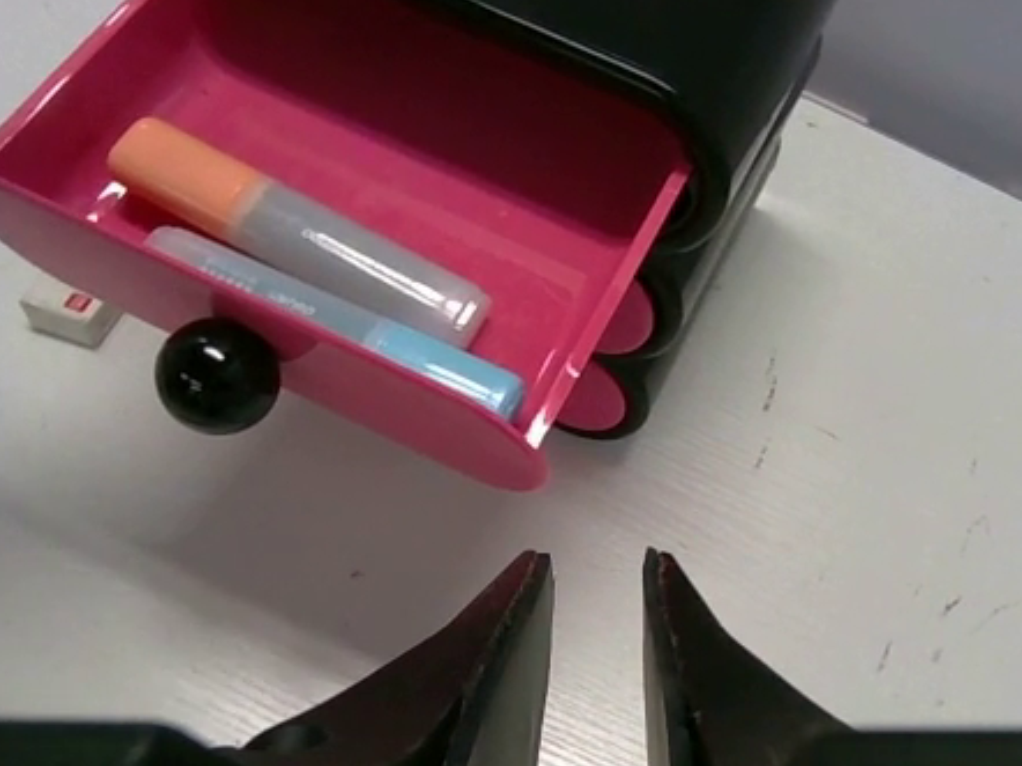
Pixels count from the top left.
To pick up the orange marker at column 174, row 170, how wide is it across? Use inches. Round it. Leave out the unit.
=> 1
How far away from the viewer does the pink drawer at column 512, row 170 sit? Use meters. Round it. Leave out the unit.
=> 0.29
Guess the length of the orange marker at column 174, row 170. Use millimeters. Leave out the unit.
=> 118
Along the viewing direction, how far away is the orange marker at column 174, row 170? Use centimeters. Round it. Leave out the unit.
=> 26
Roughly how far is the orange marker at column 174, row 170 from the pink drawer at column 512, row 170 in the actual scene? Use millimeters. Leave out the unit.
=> 99
